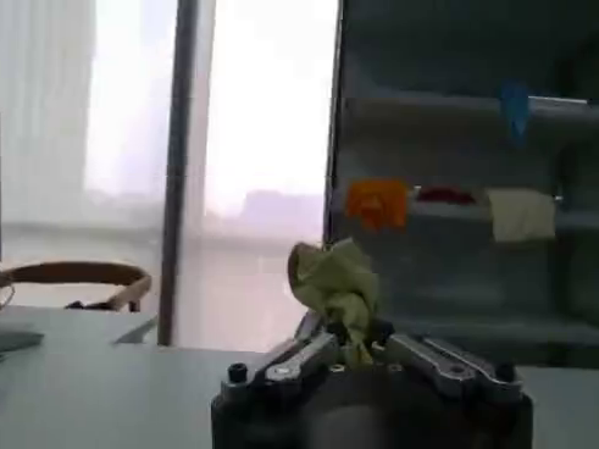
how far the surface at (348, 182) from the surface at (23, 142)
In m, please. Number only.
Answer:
1.46
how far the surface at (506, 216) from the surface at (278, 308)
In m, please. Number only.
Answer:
1.02
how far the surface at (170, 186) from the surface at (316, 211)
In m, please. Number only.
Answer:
0.65
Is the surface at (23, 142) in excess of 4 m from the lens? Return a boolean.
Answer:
false
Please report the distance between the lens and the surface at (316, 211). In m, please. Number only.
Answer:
1.75
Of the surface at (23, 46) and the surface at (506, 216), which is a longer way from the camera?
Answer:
surface at (23, 46)
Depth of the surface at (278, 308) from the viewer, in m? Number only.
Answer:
1.78
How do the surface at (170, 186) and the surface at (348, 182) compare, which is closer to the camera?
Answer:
surface at (348, 182)
